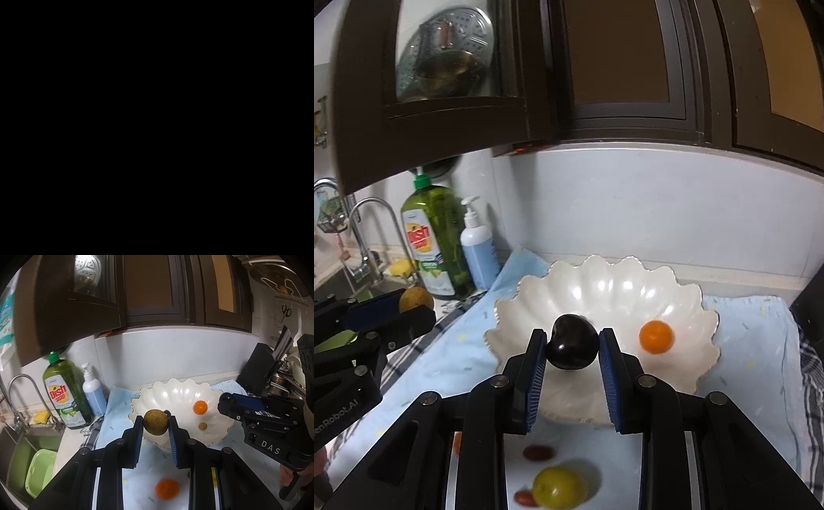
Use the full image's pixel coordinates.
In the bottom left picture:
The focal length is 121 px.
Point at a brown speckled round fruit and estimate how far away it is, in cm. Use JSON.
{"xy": [155, 424], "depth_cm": 11.0}
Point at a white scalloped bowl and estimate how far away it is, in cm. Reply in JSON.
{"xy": [176, 390], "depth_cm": 41.9}
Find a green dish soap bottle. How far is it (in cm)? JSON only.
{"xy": [65, 396], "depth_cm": 26.2}
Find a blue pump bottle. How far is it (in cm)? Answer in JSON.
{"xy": [93, 392], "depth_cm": 32.2}
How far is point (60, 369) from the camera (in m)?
0.239
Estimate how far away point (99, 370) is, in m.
0.366
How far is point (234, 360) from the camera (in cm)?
46.5
